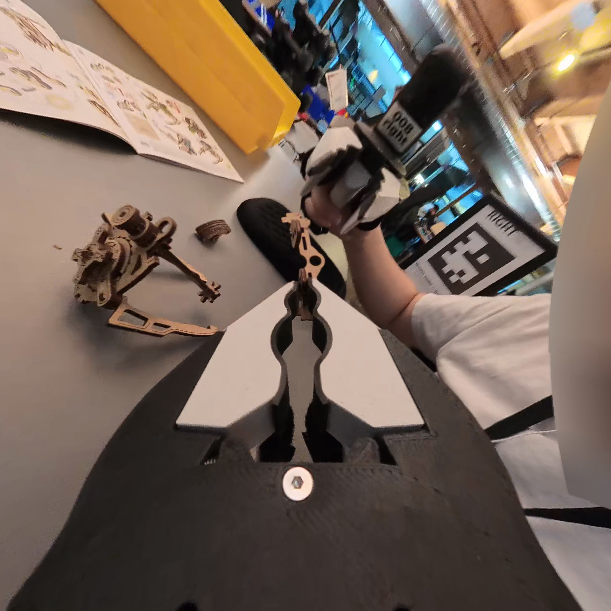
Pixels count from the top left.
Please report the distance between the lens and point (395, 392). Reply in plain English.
It's about 2.8 inches away.
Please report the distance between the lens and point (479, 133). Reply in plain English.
It's about 191.4 inches away.
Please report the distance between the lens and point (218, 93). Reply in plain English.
It's about 15.3 inches away.
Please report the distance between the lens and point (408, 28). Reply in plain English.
It's about 173.8 inches away.
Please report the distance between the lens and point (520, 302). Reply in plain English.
It's about 13.5 inches away.
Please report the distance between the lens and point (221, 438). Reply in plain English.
It's about 2.5 inches away.
